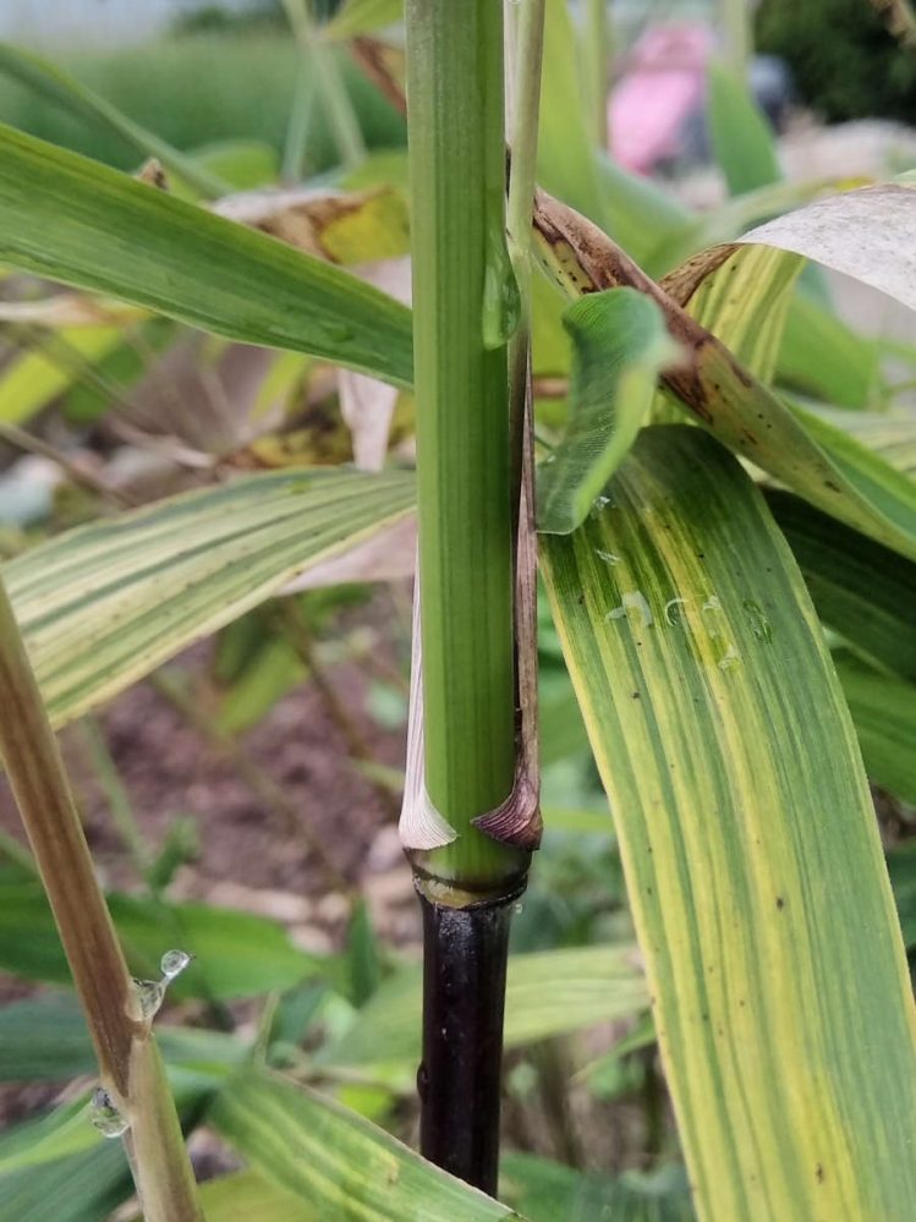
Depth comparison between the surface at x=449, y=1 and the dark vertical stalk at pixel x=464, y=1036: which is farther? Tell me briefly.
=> The dark vertical stalk at pixel x=464, y=1036 sits farther back.
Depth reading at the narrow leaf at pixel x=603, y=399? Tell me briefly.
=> Roughly 13.5 centimetres from the viewpoint.
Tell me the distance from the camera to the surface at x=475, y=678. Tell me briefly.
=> Looks like 13.7 centimetres.
